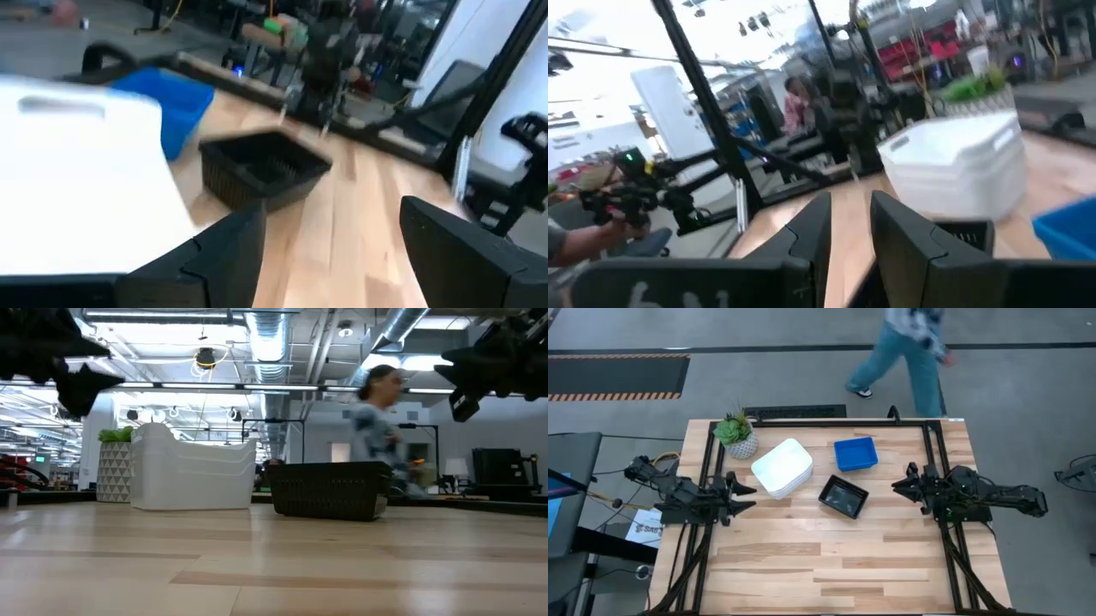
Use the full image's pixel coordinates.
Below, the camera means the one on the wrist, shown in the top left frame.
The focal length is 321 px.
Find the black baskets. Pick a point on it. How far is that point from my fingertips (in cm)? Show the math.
Where the fingertips would meet: pixel (333, 212), depth ≈ 11.0 cm
Black baskets: pixel (265, 168), depth ≈ 49.1 cm
Ahead = object depth − fingertip depth = 49.1 − 11.0 = 38.1 cm
Right of the fingertips ≈ -6.7 cm
Down from the fingertips ≈ -0.1 cm
Straight-line distance = √(ahead² + right² + down²) = √(38.1² + (-6.7)² + (-0.1)²) = 38.7 cm
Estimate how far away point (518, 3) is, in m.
3.25
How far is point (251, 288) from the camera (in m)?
0.09
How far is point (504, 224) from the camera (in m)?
0.83
